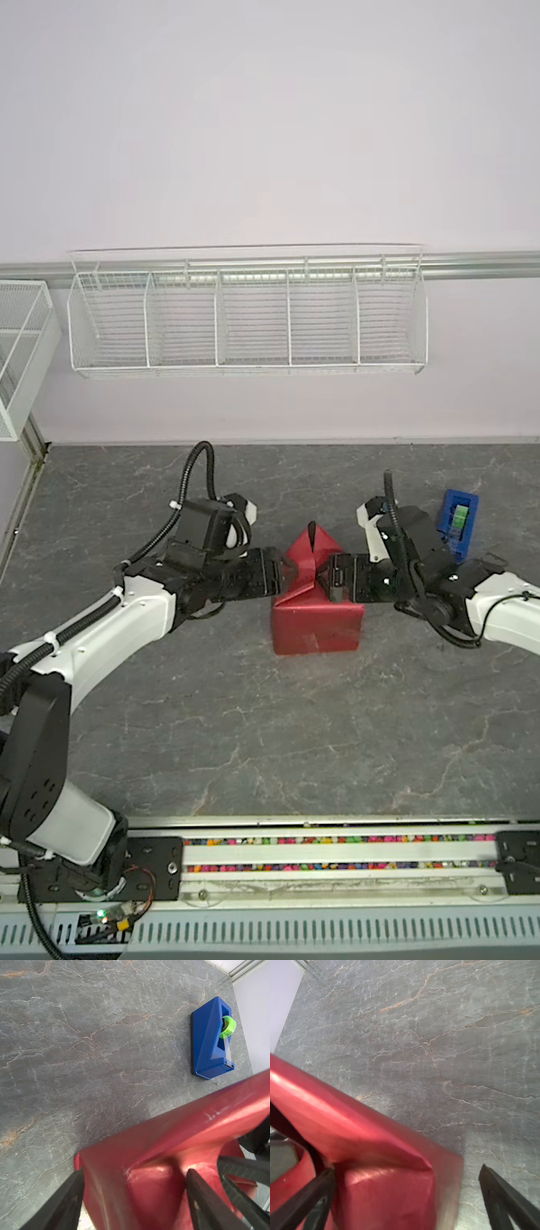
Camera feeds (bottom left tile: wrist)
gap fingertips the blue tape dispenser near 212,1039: 0.318 m
